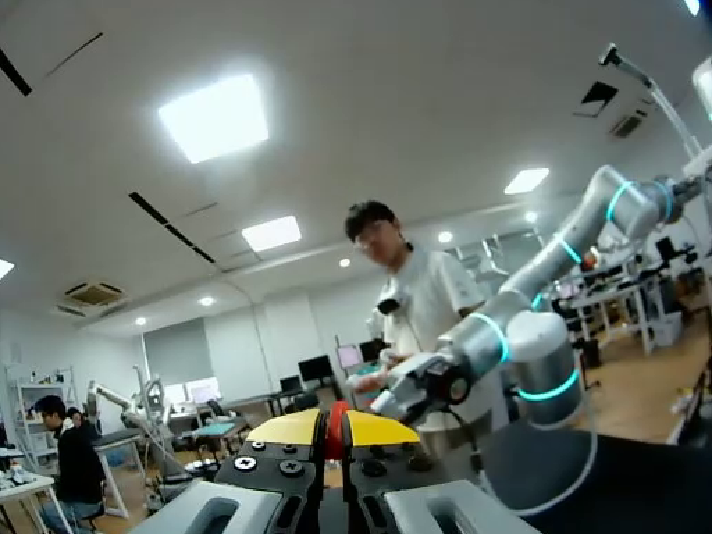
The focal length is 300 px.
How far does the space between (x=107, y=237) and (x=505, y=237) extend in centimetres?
625.1

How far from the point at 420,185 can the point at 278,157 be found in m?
1.767

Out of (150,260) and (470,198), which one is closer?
(150,260)

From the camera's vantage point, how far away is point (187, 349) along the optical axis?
15.533 feet

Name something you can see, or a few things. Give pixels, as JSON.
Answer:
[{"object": "tape", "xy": [337, 415]}]

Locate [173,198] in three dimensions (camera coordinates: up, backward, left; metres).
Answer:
(0.585, -2.016, 1.468)

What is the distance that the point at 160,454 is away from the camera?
179.1cm

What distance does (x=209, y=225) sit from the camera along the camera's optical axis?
2.611 metres

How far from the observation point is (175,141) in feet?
5.026

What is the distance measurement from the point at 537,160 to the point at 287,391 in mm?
5097

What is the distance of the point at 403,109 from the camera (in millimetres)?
2029

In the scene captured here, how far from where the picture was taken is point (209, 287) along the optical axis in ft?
12.431

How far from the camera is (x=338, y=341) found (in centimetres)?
500.6

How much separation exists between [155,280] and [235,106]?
2781 millimetres

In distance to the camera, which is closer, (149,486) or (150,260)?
(149,486)

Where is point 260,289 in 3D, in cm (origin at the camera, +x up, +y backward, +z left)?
(-36.6, -461.5, 154.7)

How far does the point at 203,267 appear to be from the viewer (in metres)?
3.383

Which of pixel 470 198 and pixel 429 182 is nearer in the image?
pixel 429 182
